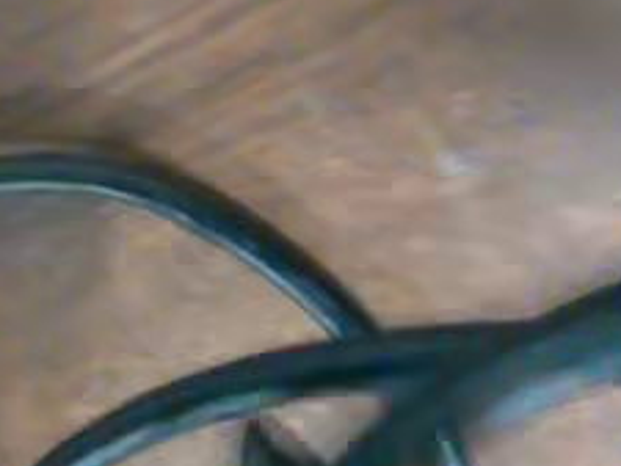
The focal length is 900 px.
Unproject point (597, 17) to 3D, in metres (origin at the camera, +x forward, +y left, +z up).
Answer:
(0.113, -0.032, 0.025)

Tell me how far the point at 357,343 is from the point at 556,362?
0.96 inches

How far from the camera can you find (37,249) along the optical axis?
0.449 ft

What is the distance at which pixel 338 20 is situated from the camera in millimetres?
117

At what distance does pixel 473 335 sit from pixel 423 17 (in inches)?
1.68

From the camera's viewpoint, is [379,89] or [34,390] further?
[34,390]

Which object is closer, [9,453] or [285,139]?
[285,139]

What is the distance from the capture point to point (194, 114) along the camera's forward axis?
0.408 feet

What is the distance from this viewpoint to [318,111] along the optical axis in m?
0.122

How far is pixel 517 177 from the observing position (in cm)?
12.2

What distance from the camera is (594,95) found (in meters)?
0.117

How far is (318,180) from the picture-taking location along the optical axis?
0.126 m

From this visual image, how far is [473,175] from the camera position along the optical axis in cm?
12.3

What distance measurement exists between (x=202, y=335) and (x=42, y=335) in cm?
2.7

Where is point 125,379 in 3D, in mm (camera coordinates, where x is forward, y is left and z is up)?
(144, 30, -24)

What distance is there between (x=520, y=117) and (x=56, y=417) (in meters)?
0.087

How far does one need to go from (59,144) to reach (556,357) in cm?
7.2

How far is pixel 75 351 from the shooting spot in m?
0.143

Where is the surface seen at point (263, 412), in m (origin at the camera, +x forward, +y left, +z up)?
(0.142, 0.008, -0.027)
